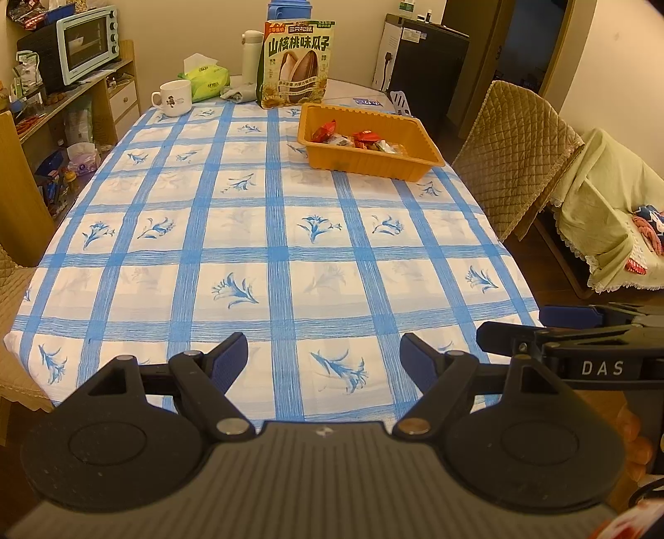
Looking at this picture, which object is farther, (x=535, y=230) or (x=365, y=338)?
(x=535, y=230)

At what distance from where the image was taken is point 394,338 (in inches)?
13.80

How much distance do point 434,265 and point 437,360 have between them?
36.3cm

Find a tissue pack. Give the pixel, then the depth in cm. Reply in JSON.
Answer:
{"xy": [206, 79], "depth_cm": 72.1}

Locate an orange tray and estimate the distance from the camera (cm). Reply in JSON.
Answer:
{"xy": [409, 168], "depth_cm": 54.6}

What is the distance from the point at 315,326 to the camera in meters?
0.349

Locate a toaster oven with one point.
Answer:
[85,42]

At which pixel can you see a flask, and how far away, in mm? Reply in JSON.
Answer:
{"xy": [250, 54], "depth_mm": 769}

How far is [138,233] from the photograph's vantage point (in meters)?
0.404

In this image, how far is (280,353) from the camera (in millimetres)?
321

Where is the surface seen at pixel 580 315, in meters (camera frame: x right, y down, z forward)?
(0.201, 0.042, 0.178)

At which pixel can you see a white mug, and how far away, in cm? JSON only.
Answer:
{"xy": [174, 98], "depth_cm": 63.2}

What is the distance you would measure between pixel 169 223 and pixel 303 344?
274 mm

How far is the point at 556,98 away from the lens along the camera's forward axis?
1.416 metres

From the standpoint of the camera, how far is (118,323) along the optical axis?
30.7 cm

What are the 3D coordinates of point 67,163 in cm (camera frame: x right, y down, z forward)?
(-104.6, -40.0, 88.8)

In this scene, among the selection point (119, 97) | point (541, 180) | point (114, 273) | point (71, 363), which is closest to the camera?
point (71, 363)

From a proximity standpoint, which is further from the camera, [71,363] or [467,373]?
[71,363]

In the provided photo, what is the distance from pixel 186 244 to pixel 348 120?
459 mm

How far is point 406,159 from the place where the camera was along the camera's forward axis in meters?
0.516

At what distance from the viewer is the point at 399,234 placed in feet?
1.548

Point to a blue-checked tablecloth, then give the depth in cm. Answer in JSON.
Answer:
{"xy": [266, 232], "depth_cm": 43.5}

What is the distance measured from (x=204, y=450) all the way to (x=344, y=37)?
5.119 feet
